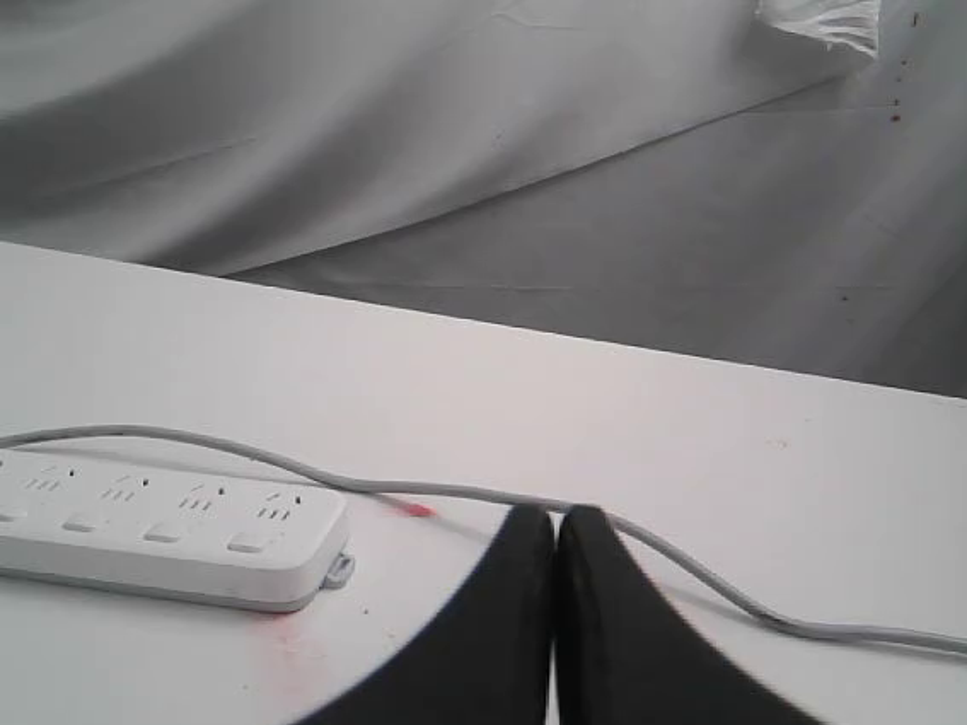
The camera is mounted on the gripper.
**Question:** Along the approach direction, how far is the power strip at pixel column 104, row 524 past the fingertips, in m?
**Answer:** Approx. 0.265 metres.

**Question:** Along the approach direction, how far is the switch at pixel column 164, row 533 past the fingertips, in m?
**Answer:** Approx. 0.260 metres.

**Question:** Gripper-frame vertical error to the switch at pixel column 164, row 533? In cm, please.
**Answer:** The up/down offset of the switch at pixel column 164, row 533 from the tool axis, in the gripper's frame, is 14.3 centimetres down.

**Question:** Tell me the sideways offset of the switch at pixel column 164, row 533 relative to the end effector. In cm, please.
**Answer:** Approximately 18.3 centimetres to the left.

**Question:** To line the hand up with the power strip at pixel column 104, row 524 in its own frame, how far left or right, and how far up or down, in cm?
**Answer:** Move 21.3 centimetres to the left and 14.1 centimetres down.

